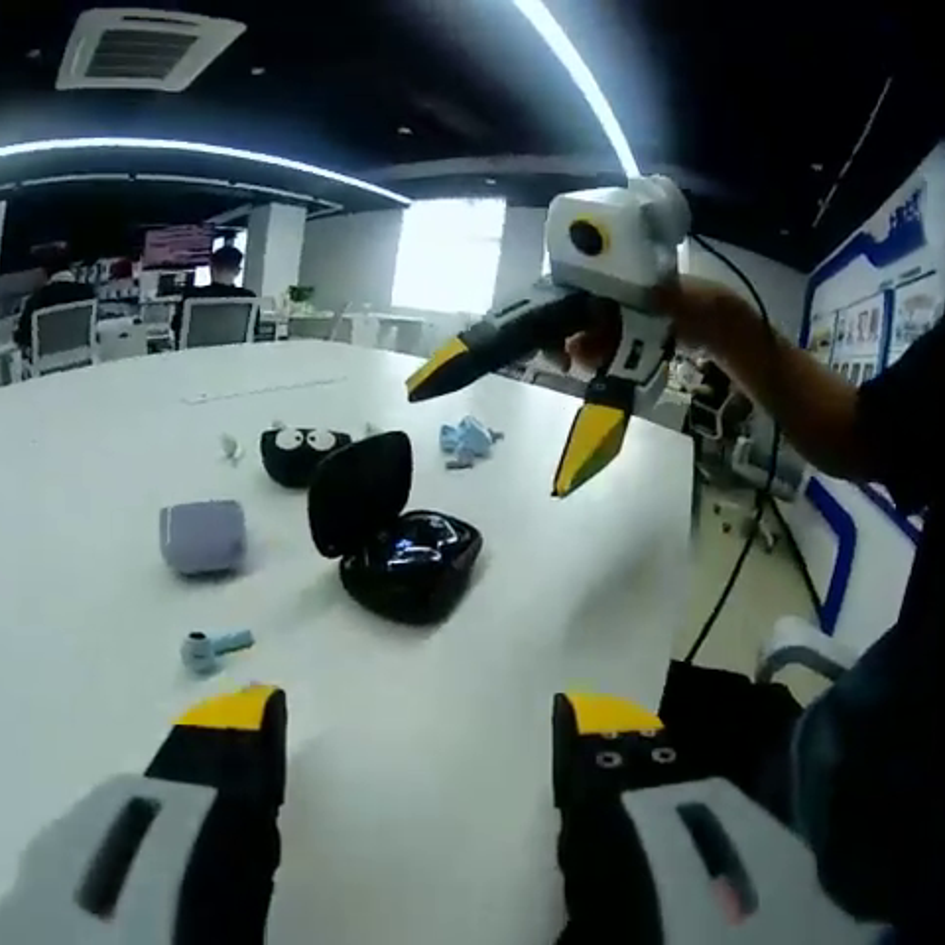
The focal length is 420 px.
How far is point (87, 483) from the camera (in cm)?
26.1
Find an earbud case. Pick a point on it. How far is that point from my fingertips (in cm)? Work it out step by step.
Where the fingertips would meet: pixel (410, 658), depth ≈ 12.4 cm
Earbud case: pixel (404, 566), depth ≈ 19.9 cm
Forward = object depth − fingertip depth = 19.9 − 12.4 = 7.5 cm
Right of the fingertips ≈ -0.4 cm
Down from the fingertips ≈ -1.8 cm
Distance = √(forward² + right² + down²) = √(7.5² + (-0.4)² + (-1.8)²) = 7.7 cm
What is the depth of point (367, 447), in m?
0.211
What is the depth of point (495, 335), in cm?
23.4
